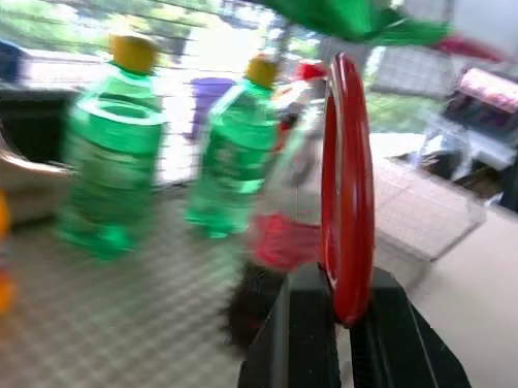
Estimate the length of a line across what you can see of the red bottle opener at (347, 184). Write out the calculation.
Real size ≈ 4.8 cm
Edge pixels: (346, 323), (349, 59)
Size in the image = sqrt((349 - 346)^2 + (323 - 59)^2) = 264 px
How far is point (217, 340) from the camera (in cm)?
27.7
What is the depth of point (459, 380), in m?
0.064
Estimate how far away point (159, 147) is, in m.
0.275
